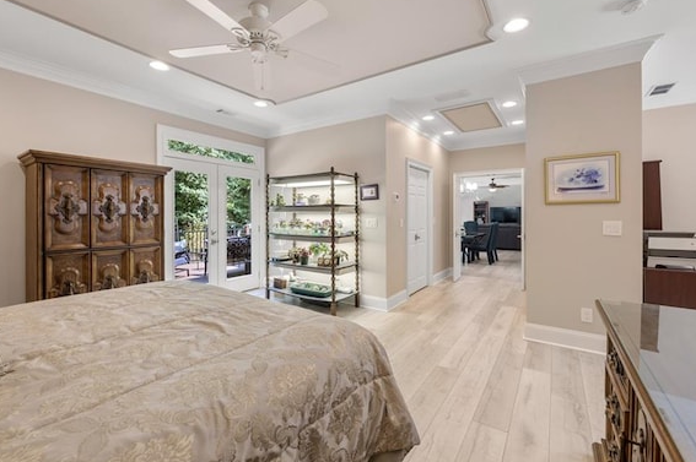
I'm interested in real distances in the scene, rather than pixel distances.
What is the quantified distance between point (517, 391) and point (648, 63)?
3257 mm

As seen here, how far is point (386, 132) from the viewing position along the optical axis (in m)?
4.06

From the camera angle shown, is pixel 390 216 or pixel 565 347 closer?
pixel 565 347

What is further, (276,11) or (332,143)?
(332,143)

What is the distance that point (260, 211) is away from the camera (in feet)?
17.0

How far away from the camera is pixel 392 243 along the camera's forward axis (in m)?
4.28

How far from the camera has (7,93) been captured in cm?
274

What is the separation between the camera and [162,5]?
207cm

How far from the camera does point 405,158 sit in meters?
4.60

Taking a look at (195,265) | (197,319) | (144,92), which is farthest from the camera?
(195,265)

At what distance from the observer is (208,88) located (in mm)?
3508

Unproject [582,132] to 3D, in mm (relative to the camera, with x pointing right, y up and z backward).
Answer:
(2151, 905, -2871)

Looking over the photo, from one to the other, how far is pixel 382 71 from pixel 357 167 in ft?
4.72

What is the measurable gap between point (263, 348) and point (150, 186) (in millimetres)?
2939

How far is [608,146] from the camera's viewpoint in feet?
9.13

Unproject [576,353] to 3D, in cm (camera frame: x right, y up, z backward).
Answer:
(205, -110, -287)

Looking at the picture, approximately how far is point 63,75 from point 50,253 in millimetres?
1785

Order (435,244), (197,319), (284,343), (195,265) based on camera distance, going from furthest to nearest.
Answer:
(435,244) → (195,265) → (197,319) → (284,343)

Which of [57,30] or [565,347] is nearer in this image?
[57,30]

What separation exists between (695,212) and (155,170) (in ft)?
20.3

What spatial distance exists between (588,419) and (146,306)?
2659 millimetres

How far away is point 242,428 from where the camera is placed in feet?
2.68

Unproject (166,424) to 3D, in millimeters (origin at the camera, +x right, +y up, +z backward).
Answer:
(-425, -452, -741)
